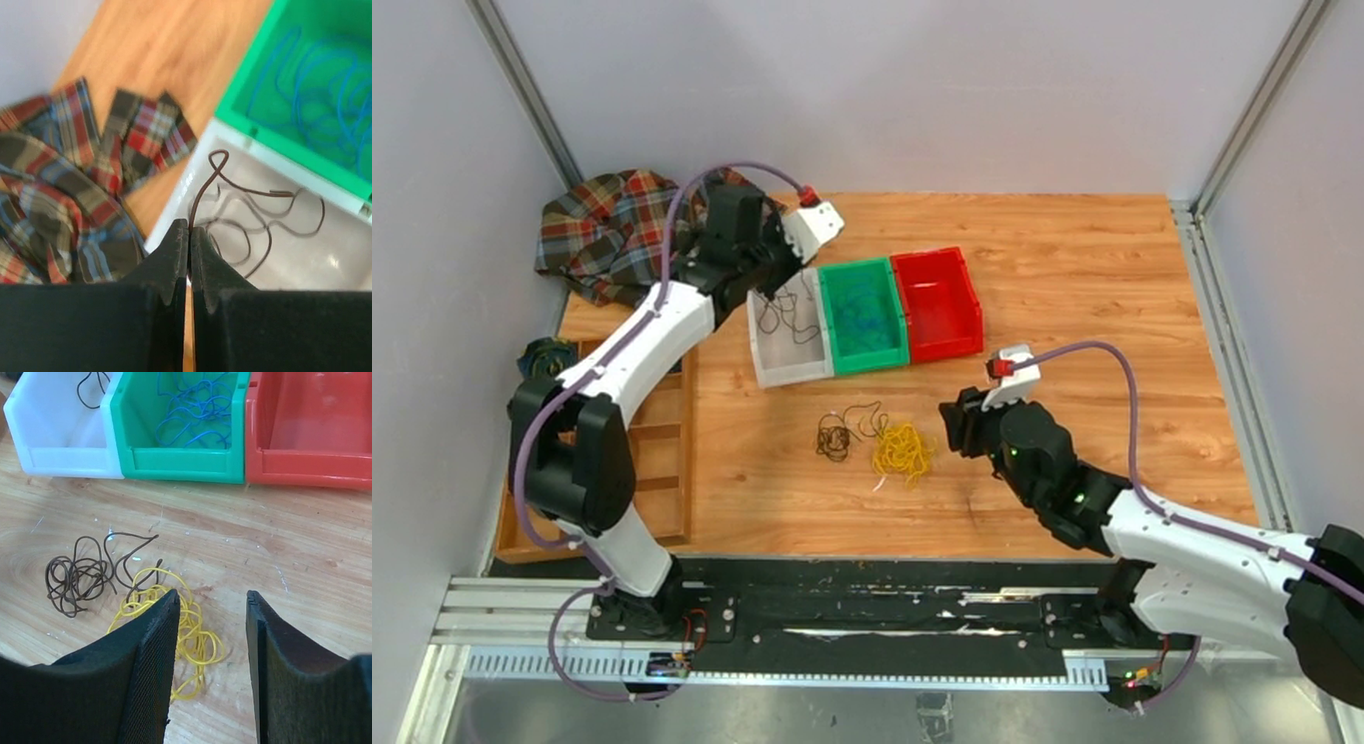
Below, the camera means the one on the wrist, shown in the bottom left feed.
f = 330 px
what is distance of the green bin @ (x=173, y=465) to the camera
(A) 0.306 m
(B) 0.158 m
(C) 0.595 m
(A)

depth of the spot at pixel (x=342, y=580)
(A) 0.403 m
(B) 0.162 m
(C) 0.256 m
(C)

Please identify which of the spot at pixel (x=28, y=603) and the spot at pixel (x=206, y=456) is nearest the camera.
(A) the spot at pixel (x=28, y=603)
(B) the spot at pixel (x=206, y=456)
(B)

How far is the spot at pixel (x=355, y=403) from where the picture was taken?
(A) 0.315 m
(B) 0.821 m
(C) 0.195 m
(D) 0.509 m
(A)

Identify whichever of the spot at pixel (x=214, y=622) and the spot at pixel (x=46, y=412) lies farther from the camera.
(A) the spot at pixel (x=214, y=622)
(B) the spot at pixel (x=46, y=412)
(B)

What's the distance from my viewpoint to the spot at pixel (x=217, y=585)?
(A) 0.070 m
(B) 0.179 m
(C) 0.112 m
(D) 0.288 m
(D)

